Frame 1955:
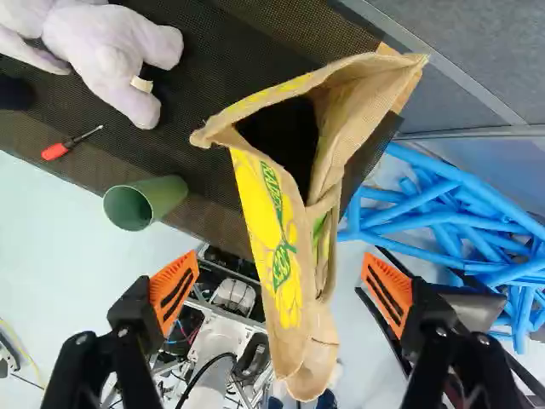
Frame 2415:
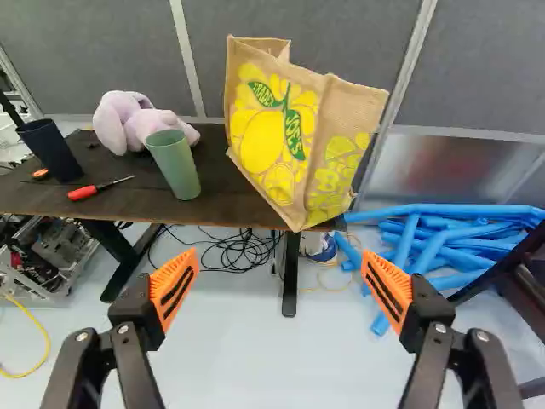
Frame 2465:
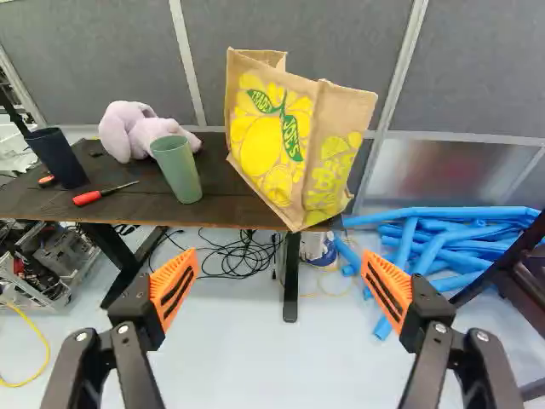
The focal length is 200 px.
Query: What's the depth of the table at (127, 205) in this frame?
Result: It's roughly 56.6 cm from the lens.
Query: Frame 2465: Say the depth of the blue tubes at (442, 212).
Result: I'd estimate 114.6 cm.
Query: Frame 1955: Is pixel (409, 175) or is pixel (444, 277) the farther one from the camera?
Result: I think pixel (444, 277).
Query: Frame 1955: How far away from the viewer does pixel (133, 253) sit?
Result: Somewhere near 127.9 cm.
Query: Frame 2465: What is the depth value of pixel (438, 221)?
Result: Pixel (438, 221) sits about 119.1 cm away.
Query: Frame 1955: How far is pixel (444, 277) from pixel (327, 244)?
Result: That's roughly 156.5 cm.
